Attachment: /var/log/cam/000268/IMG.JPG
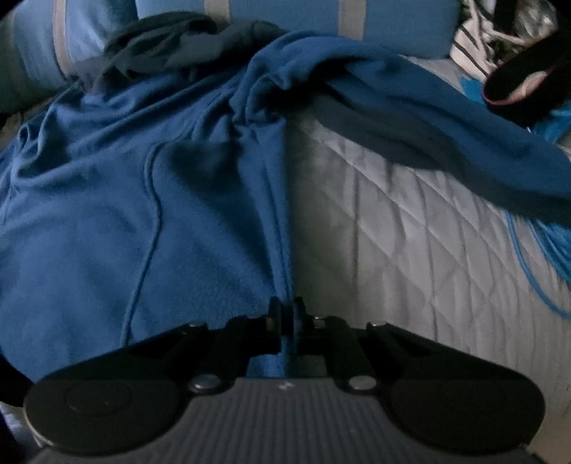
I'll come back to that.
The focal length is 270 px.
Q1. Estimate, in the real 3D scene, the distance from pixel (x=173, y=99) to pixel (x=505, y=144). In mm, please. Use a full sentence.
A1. The distance of pixel (x=173, y=99) from pixel (x=505, y=144) is about 349 mm.

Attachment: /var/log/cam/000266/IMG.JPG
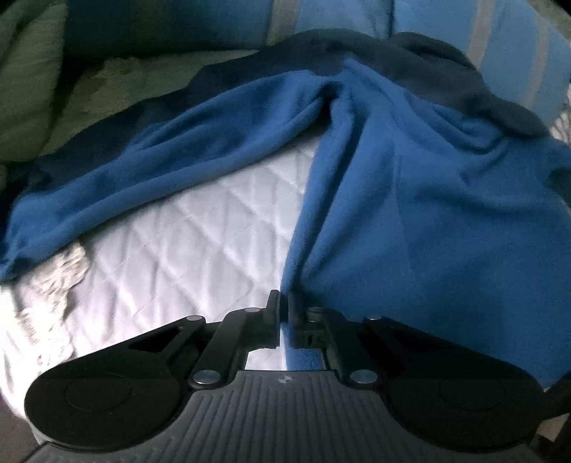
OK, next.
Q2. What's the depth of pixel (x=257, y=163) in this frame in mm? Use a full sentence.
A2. The distance from the camera to pixel (x=257, y=163) is 265 mm.

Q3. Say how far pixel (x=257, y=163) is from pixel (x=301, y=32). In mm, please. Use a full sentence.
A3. Between pixel (x=257, y=163) and pixel (x=301, y=32), the distance is 287 mm.

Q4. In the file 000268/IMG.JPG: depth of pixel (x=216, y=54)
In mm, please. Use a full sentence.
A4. The distance from the camera to pixel (x=216, y=54) comes out to 229 mm.

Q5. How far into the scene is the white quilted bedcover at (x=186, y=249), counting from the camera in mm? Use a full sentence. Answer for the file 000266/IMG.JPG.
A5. The camera sees the white quilted bedcover at (x=186, y=249) at a depth of 215 mm.

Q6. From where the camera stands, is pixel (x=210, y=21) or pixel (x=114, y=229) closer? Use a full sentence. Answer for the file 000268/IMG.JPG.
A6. Looking at pixel (x=210, y=21) and pixel (x=114, y=229), the camera sits closer to pixel (x=114, y=229).

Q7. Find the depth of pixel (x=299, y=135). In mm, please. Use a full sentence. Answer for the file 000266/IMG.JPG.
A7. Measured from the camera, pixel (x=299, y=135) is 288 mm away.

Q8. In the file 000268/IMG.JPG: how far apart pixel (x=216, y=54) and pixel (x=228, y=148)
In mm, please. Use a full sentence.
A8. Taking depth into account, pixel (x=216, y=54) and pixel (x=228, y=148) are 125 mm apart.

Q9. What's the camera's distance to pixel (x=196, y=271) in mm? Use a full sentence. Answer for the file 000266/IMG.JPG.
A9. Pixel (x=196, y=271) has a depth from the camera of 207 mm.

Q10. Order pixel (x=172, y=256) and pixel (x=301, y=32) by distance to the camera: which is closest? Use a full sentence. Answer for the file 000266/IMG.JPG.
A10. Between pixel (x=172, y=256) and pixel (x=301, y=32), the lens is nearest to pixel (x=172, y=256).

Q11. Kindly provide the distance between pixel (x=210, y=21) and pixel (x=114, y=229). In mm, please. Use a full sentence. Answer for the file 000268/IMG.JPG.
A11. Measured point to point, pixel (x=210, y=21) and pixel (x=114, y=229) are 352 mm apart.

